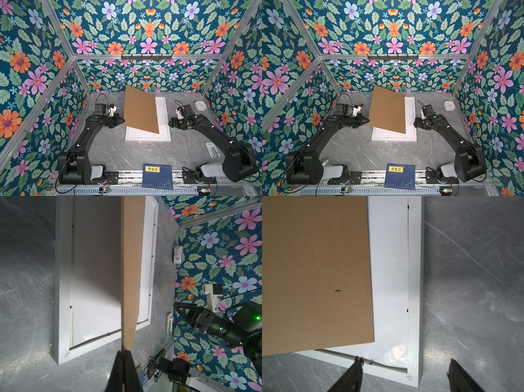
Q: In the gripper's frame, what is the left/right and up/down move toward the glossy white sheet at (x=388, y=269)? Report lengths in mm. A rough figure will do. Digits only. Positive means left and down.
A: 24, -39
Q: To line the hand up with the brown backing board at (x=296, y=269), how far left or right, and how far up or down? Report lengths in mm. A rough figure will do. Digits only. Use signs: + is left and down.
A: 159, -44
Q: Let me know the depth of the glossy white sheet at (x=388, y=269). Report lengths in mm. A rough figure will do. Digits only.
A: 197
